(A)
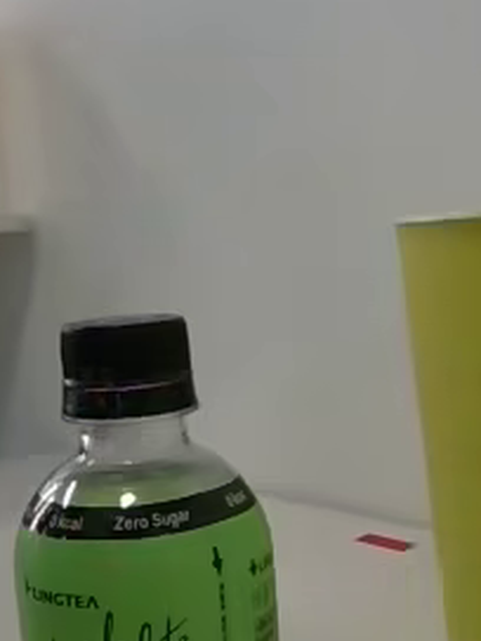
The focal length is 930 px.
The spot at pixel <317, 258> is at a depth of 749 mm.
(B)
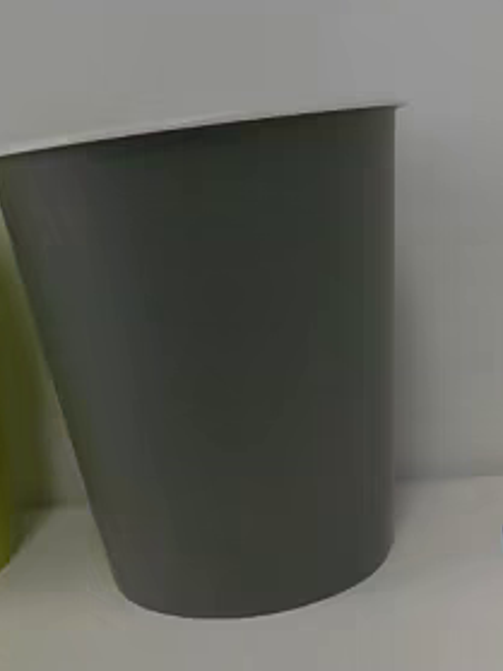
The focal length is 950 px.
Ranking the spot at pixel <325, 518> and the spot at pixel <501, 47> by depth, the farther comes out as the spot at pixel <501, 47>.
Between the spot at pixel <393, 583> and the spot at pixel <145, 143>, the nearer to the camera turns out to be the spot at pixel <145, 143>.
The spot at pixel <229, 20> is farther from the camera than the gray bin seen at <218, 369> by 143 mm.
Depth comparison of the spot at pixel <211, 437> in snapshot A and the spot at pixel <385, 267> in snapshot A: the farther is the spot at pixel <211, 437> in snapshot A.
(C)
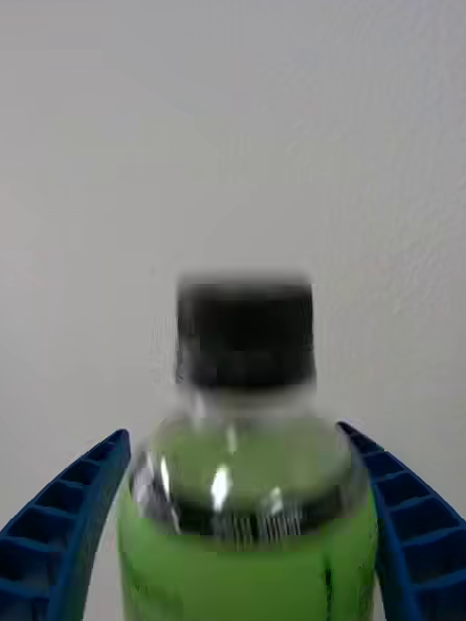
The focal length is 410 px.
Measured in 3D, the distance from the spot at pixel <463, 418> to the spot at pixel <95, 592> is 337 mm.
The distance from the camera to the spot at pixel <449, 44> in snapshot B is 547 mm.
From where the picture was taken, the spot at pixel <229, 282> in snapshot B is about 406 mm away.
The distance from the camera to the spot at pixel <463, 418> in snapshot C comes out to 258 mm.
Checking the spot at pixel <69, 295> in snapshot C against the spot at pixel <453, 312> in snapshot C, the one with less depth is the spot at pixel <453, 312> in snapshot C.
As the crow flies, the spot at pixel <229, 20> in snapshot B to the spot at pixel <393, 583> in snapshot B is 325 mm.
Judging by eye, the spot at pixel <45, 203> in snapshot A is 1000 mm from the camera.
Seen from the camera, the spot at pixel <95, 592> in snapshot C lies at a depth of 354 mm.
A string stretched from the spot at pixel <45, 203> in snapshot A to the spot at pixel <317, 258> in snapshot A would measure 374 mm.
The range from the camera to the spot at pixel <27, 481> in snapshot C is 364 mm.
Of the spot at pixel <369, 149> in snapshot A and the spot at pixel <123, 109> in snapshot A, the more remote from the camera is the spot at pixel <123, 109> in snapshot A.
